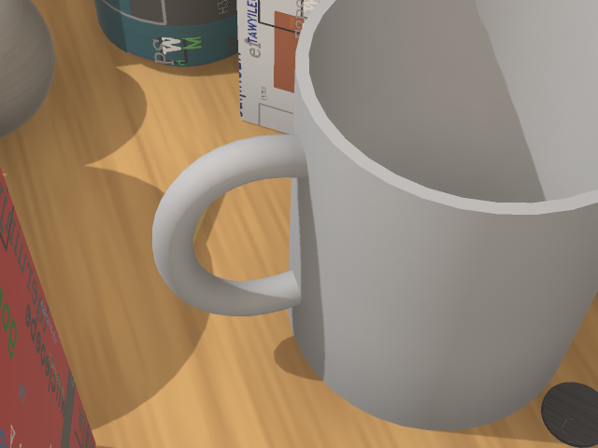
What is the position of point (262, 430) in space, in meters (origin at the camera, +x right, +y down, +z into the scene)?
(-0.010, 0.057, 0.250)

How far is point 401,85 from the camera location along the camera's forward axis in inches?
10.21

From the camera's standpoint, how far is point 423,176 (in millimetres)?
293

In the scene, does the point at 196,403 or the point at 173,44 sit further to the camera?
the point at 173,44

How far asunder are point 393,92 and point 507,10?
40mm

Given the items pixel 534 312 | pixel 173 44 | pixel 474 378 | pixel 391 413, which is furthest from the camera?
pixel 173 44

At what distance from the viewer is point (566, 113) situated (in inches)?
9.75

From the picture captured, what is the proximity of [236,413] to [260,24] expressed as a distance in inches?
4.74

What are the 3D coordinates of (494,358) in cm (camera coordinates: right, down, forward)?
(4.8, 3.3, 22.2)

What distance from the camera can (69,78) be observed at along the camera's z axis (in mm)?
335

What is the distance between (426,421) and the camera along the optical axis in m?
0.248

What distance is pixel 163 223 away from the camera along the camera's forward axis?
0.689ft

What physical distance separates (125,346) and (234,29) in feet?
0.414

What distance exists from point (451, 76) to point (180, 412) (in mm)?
122

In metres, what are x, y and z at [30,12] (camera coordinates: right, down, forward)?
(-0.086, -0.068, 0.290)

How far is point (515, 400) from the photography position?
0.248 meters

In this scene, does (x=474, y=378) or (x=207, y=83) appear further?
(x=207, y=83)

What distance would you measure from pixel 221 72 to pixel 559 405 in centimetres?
17.1

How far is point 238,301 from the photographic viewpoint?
0.797 ft

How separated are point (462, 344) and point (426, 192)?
5.2cm

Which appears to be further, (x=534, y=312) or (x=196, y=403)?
(x=196, y=403)

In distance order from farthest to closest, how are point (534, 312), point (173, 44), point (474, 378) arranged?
point (173, 44) > point (474, 378) > point (534, 312)

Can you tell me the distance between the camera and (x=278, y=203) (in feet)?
0.987
